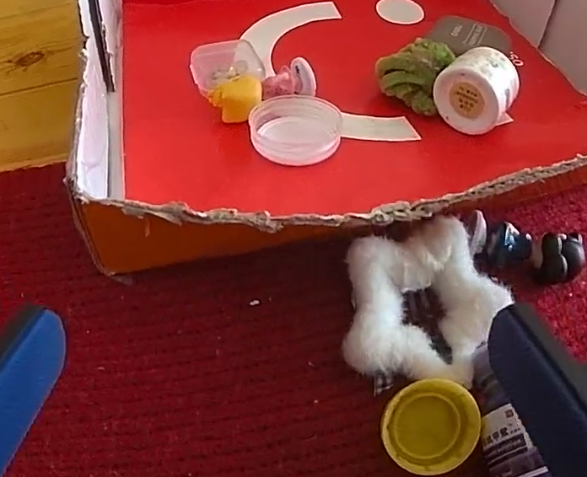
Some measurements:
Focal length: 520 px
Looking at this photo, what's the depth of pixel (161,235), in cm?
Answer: 15.9 centimetres
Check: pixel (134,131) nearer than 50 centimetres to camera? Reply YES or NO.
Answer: YES
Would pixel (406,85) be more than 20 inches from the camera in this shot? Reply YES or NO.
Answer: NO
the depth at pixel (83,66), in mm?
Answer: 185 millimetres
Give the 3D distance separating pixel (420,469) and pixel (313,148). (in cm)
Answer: 13.6 centimetres
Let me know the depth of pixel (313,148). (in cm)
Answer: 21.8 centimetres
